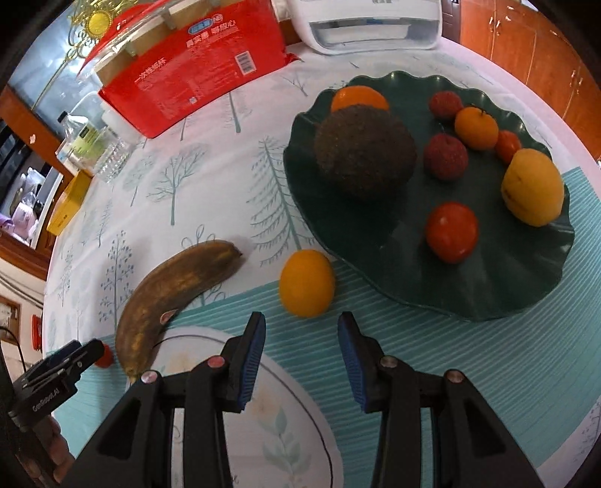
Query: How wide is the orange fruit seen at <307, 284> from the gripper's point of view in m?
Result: 0.03 m
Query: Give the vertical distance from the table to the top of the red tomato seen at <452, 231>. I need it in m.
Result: 0.03 m
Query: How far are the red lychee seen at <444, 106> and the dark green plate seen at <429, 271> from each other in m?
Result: 0.15 m
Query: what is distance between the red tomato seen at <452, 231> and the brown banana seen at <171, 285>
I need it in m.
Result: 0.17 m
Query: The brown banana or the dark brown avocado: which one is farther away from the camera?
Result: the brown banana
